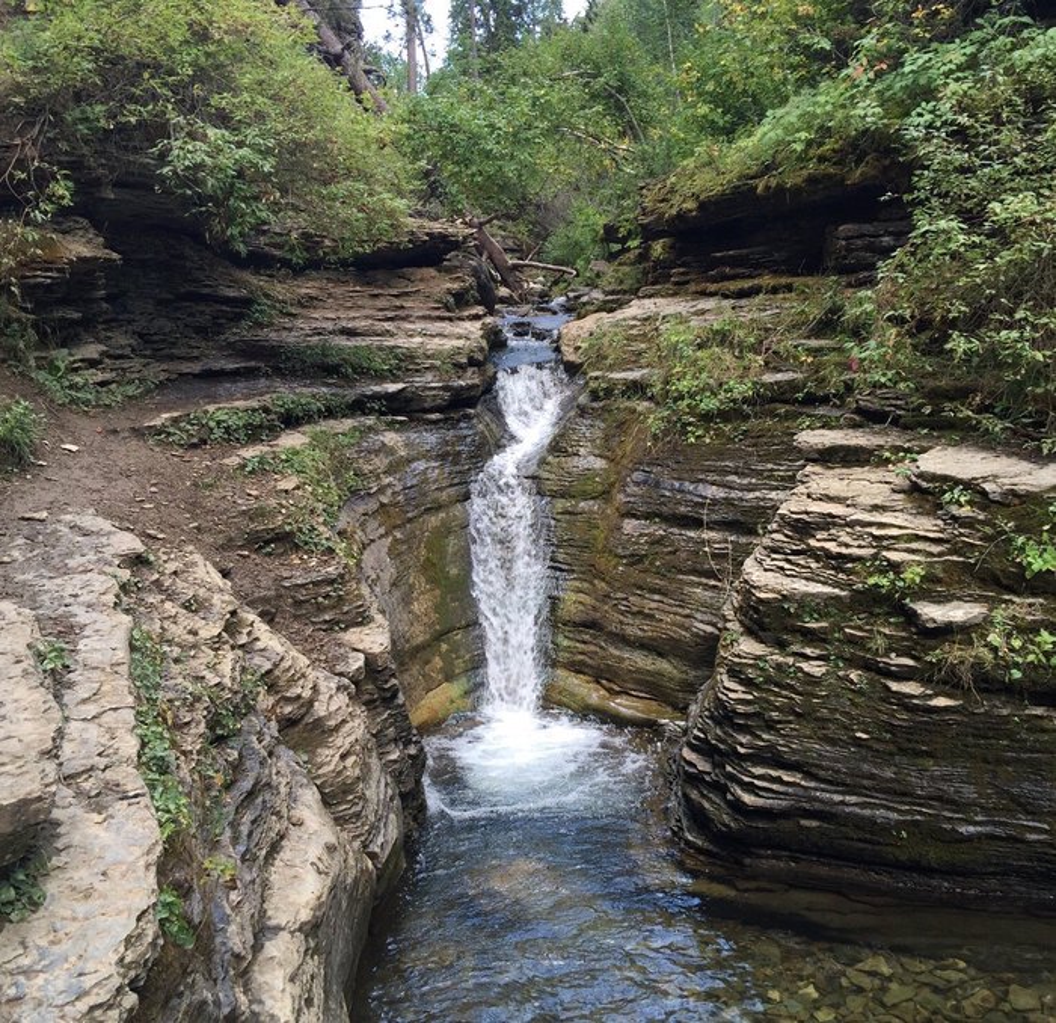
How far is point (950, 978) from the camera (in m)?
5.516
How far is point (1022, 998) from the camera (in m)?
5.281
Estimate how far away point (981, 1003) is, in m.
5.293
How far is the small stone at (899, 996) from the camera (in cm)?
541.4
